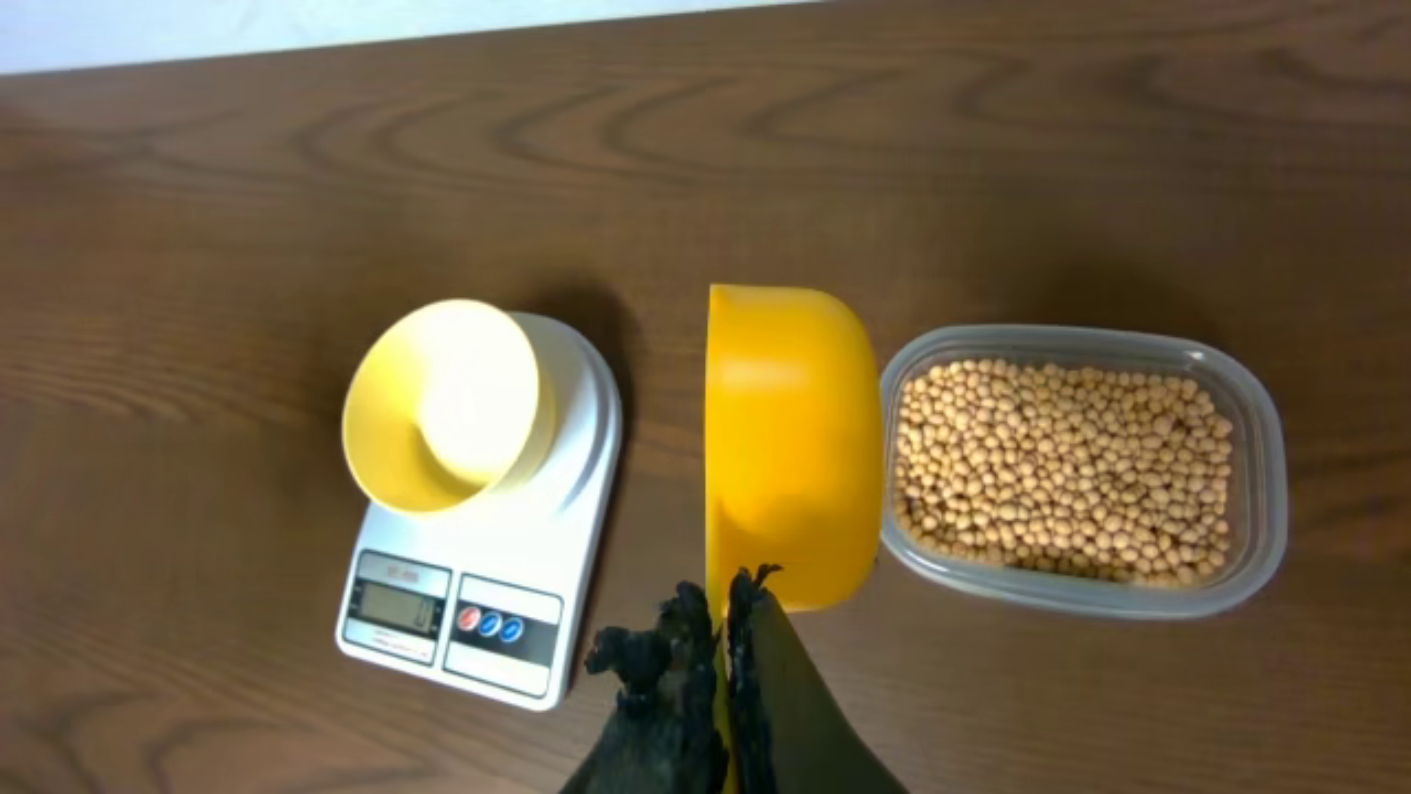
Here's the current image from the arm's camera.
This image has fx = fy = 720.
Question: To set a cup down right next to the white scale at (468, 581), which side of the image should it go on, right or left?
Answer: left

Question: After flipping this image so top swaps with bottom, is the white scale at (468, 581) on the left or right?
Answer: left

